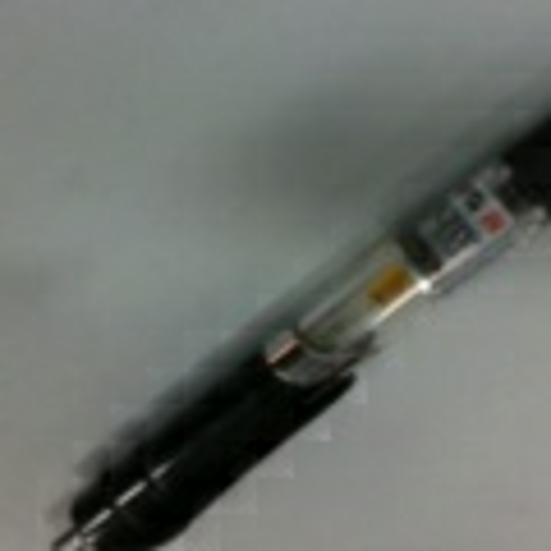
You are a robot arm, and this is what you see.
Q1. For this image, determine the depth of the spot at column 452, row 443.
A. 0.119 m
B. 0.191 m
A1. A

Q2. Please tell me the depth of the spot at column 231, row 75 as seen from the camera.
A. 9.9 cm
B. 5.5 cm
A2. A

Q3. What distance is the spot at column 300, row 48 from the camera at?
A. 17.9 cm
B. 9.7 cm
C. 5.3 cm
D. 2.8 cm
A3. B

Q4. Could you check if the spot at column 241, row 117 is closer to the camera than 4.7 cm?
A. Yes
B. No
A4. B

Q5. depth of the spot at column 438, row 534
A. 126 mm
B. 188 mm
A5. A

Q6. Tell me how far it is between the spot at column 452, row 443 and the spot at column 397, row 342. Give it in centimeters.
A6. 2.1 cm

